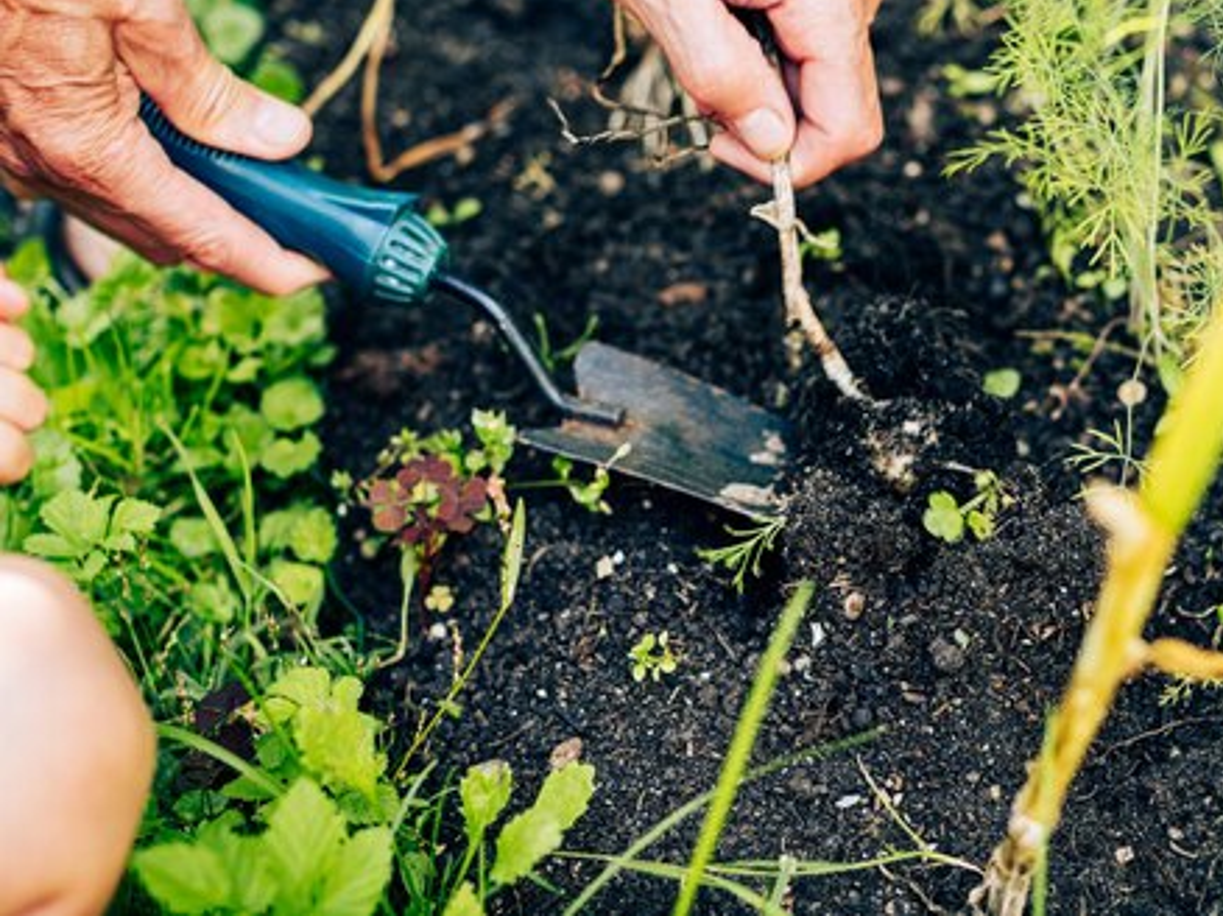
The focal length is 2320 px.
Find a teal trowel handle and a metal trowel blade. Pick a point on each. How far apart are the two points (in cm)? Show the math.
Teal trowel handle: at (319, 216), depth ≈ 86.0 cm
Metal trowel blade: at (671, 431), depth ≈ 86.7 cm
Difference across the image ≈ 15.3 cm
Depth difference = 86.7 − 86.0 = 0.7 cm
Total distance = √(difference across the image² + depth difference²) = √(15.3² + 0.7²) = 15.3 cm
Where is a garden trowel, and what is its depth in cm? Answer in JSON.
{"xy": [420, 266], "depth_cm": 86.2}
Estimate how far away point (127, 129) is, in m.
0.841
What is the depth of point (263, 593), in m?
0.861
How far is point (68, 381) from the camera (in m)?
0.932
